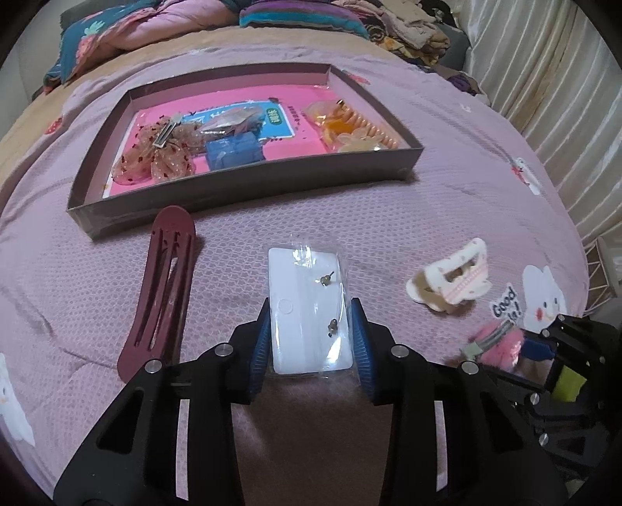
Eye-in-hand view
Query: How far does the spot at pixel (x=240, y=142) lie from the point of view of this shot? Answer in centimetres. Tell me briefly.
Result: The z-distance from the camera to the spot at pixel (x=240, y=142) is 16.9 cm.
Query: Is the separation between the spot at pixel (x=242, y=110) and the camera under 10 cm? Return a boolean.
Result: false
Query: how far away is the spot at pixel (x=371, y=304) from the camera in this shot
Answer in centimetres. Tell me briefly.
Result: The estimated depth of the spot at pixel (x=371, y=304) from the camera is 14.1 cm.
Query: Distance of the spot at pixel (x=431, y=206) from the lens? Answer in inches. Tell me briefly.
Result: In this image, the depth of the spot at pixel (x=431, y=206) is roughly 7.7 in.
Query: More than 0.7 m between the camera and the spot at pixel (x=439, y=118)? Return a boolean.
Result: false
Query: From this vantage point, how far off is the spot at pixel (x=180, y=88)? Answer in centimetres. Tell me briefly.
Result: Along the camera's viewing axis, the spot at pixel (x=180, y=88) is 23.8 cm out.
